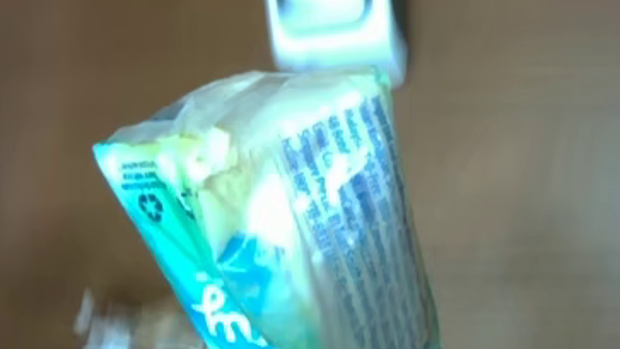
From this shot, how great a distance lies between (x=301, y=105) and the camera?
72 millimetres

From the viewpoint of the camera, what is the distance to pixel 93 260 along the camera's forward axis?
528 millimetres

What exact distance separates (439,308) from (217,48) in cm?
29.1

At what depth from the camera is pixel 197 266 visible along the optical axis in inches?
3.22

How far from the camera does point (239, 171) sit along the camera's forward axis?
66 mm

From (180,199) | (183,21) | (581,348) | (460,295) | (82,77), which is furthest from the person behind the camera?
(82,77)

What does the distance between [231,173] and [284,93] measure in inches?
0.62

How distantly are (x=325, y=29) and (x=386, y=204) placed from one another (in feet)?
1.08

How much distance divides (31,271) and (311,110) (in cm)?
56.6

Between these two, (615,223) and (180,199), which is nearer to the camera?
(180,199)

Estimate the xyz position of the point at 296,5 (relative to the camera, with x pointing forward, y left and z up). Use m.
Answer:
(0.393, 0.008, 0.115)

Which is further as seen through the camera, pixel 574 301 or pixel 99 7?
pixel 99 7

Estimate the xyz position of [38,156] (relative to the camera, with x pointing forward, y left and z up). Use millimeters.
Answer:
(580, 261, 16)

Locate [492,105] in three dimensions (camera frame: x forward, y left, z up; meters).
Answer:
(0.383, -0.130, 0.049)

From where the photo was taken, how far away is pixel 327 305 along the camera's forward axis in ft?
0.23

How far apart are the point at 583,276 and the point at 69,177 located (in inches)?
18.21

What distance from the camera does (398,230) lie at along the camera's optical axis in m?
0.08

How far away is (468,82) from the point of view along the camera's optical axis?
1.293ft

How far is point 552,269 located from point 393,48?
18.9cm

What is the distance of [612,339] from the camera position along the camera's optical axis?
325mm

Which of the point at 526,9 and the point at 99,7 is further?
the point at 99,7

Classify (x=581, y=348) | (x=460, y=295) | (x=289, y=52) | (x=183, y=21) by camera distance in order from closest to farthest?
(x=581, y=348) → (x=460, y=295) → (x=289, y=52) → (x=183, y=21)

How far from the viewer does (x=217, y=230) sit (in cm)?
6.8
